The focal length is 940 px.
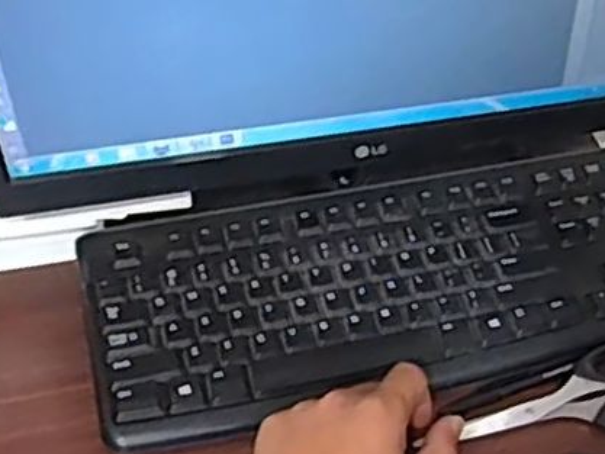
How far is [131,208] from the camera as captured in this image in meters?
0.602

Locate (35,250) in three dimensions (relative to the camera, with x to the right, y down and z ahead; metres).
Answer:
(-0.168, 0.016, 0.617)

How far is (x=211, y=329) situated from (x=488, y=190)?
0.701 feet

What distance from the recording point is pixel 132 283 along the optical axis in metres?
0.582

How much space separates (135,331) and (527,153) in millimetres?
312

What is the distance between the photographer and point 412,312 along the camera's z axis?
0.571 m

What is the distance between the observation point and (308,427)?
1.551 feet

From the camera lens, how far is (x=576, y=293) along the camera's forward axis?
58.0 cm

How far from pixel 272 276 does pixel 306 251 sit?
2.9cm

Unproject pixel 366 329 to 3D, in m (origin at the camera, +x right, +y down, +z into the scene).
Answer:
(0.039, 0.063, 0.564)

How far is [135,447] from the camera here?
52.8 centimetres

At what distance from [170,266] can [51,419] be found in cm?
11.4

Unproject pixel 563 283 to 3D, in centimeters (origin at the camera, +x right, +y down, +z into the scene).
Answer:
(16.7, 3.6, 58.4)

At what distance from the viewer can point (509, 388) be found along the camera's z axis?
1.792 feet

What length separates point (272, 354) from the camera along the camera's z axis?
551 millimetres

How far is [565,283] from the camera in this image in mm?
584
